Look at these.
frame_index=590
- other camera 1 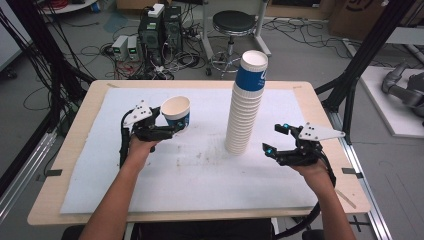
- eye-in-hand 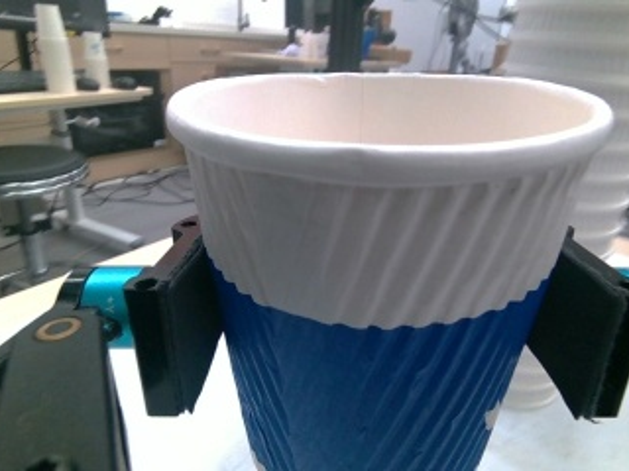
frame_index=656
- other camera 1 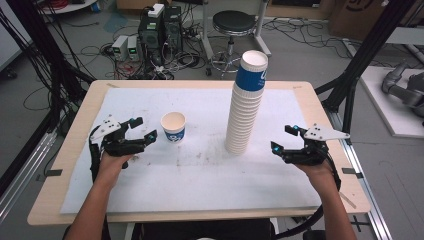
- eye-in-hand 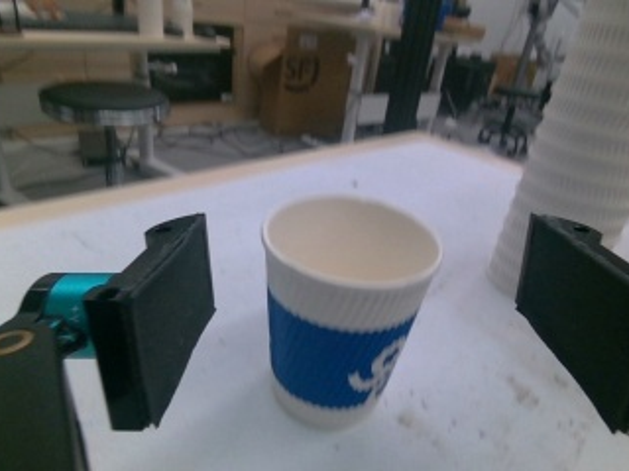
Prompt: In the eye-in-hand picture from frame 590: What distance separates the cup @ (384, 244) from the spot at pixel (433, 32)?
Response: 398.8 cm

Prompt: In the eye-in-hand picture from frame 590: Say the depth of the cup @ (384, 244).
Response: 5.6 cm

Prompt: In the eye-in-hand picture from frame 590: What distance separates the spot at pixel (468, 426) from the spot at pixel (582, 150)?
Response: 5.2 cm

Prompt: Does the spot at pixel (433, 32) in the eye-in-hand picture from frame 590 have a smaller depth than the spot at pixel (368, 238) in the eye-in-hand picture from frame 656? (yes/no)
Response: no

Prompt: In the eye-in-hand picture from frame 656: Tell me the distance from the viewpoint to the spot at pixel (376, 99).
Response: 229.1 cm

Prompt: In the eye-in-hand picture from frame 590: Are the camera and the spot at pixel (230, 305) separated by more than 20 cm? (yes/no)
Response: no

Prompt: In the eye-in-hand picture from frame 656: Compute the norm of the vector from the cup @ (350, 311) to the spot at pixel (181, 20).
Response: 163.6 cm

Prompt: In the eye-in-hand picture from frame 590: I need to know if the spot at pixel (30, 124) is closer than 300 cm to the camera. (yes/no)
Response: yes

